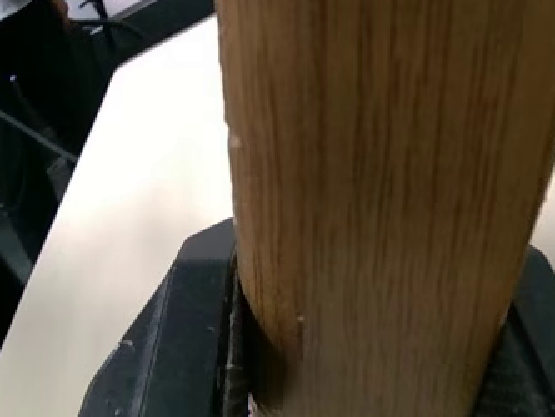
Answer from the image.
**how far between the point at [239, 369] and the point at [137, 387]
A) 0.023 m
B) 0.012 m
C) 0.046 m**
B

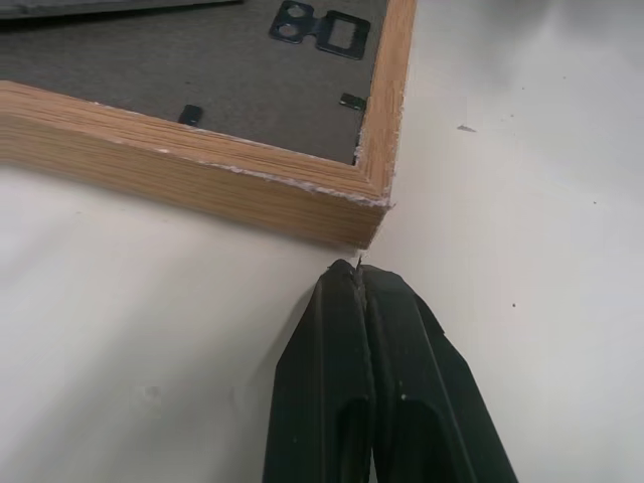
**how far between the point at [198, 200] and the point at [133, 297]
A) 0.008 m
B) 0.018 m
C) 0.028 m
D) 0.012 m**
C

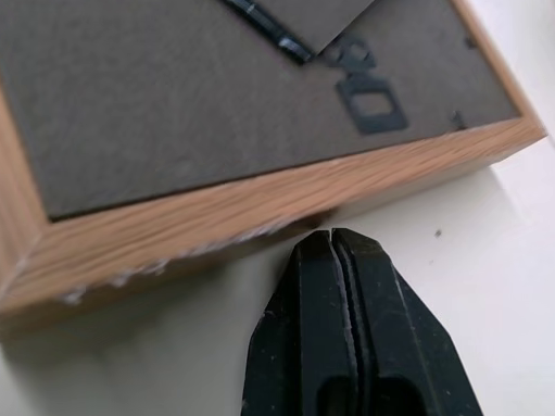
**how far between the point at [326, 78] and the point at [486, 148]
A) 0.061 m
B) 0.034 m
C) 0.111 m
D) 0.019 m**
A

